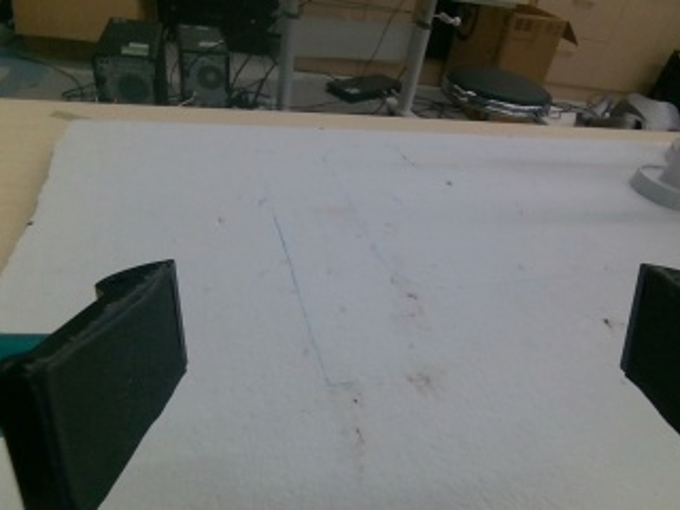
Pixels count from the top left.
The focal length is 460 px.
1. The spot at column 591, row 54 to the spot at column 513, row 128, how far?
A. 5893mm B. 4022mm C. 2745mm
C. 2745mm
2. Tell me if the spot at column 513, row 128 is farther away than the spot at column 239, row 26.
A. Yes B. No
B. No
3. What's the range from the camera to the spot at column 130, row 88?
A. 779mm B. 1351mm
B. 1351mm
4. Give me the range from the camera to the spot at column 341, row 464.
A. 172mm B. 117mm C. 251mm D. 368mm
A. 172mm
